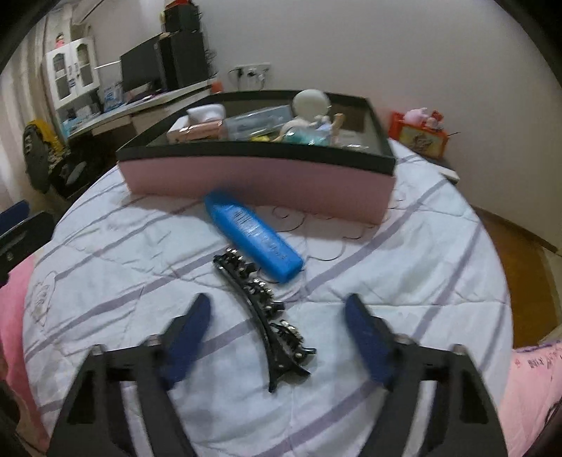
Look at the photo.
Q1. For this image, determine the depth of the point at (343,319). Give it in meters. Just the number.
A1. 0.111

Q2. Distance from camera: which is greater, the point at (356,177) or the point at (403,162)?
A2. point at (403,162)

Q3. Measure the point at (343,319) to the point at (412,150), straight line. Give it in meters. Just the number.
A3. 1.197

